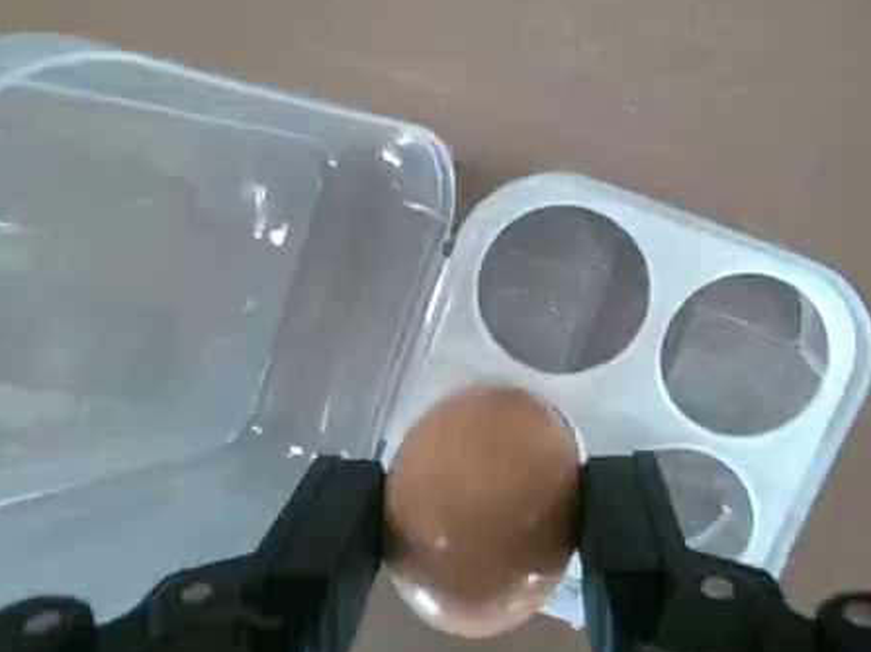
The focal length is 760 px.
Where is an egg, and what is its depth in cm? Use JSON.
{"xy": [482, 484], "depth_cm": 12.3}
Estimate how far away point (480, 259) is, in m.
0.176
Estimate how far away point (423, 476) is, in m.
0.125
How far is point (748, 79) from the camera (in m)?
0.200
